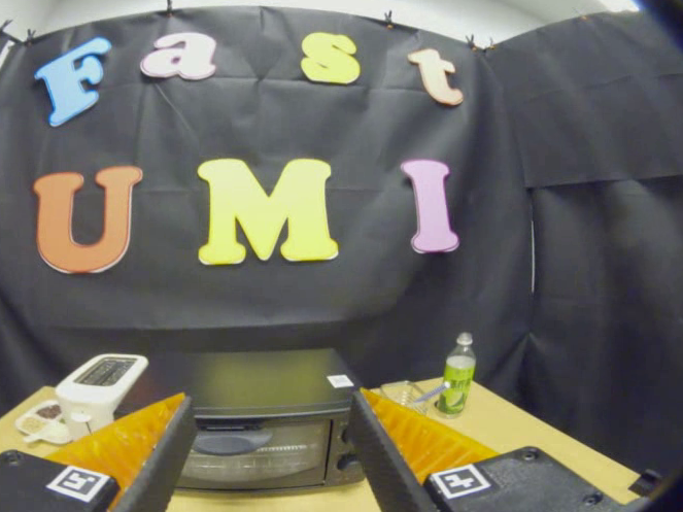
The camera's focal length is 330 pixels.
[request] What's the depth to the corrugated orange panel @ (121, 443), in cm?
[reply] 7.7 cm.
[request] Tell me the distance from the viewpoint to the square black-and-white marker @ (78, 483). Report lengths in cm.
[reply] 4.2 cm.
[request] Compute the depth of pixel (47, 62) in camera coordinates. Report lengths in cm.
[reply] 56.1 cm.
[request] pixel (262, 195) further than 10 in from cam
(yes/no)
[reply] Yes.
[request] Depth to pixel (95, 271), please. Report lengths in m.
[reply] 0.618 m.
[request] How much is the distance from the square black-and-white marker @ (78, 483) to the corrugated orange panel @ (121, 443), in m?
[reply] 0.037 m.
